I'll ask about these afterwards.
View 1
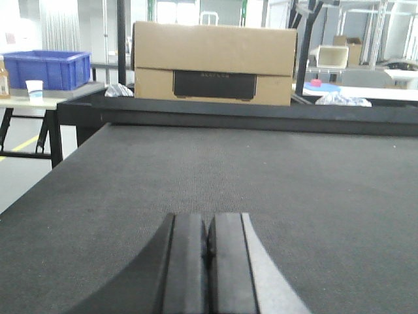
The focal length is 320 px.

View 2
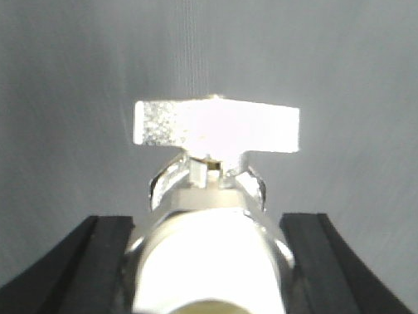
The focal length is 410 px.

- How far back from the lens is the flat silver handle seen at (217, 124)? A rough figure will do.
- That's 11 centimetres.
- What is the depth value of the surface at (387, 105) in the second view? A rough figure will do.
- I'd estimate 28 centimetres.
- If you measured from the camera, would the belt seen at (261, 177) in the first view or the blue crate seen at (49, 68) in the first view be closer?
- The belt, I think.
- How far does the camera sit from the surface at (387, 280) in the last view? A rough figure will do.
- Roughly 27 centimetres.
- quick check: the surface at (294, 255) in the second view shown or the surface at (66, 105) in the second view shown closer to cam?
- The surface at (294, 255) in the second view shown is closer.
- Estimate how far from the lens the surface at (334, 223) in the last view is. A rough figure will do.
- 27 centimetres or so.
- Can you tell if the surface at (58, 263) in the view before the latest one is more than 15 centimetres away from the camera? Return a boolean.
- true
